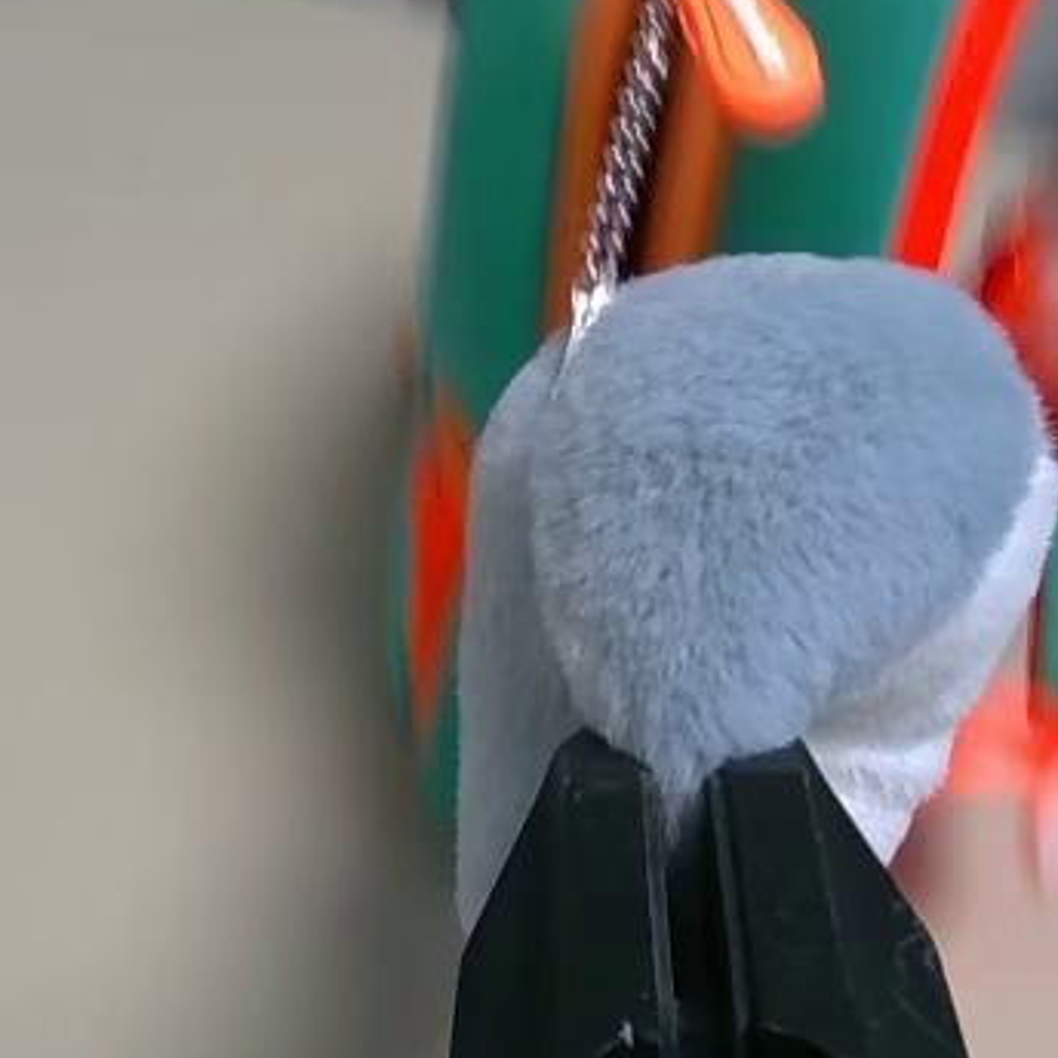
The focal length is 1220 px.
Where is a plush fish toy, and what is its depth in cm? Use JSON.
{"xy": [764, 502], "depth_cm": 11.8}
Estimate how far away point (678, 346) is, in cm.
12.5
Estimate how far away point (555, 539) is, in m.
0.122
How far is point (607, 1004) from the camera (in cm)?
8.5
